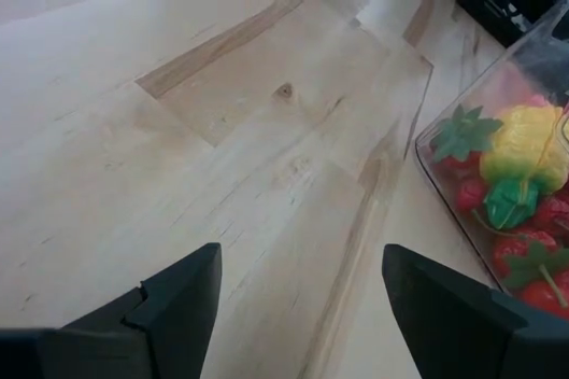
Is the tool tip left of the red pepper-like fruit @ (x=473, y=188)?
yep
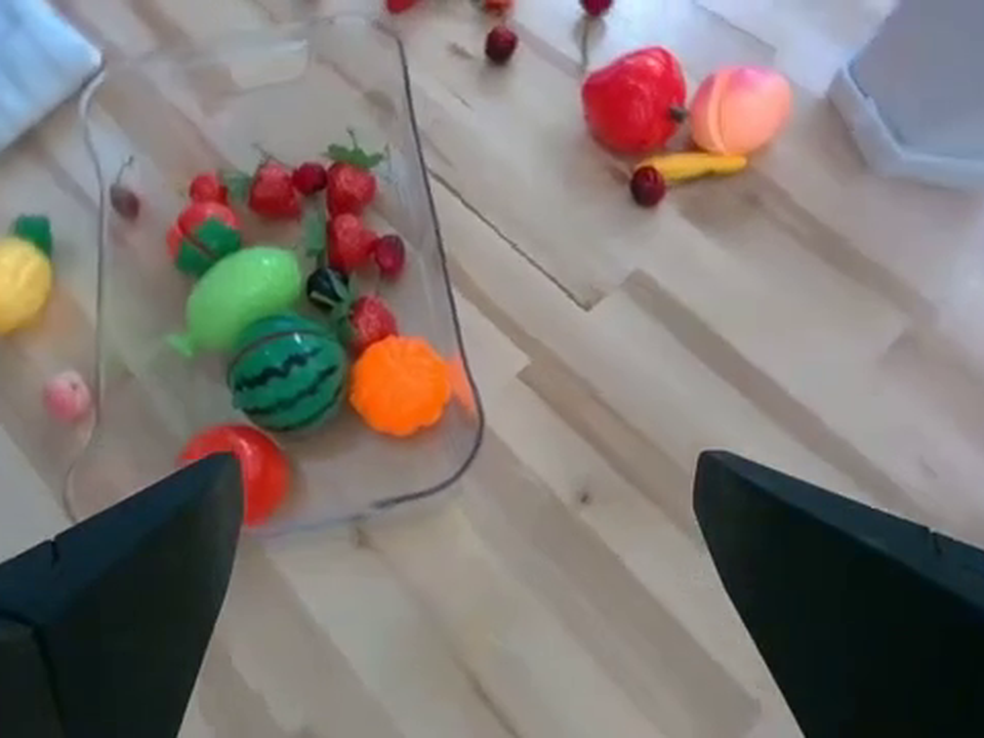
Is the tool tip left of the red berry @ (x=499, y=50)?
yep
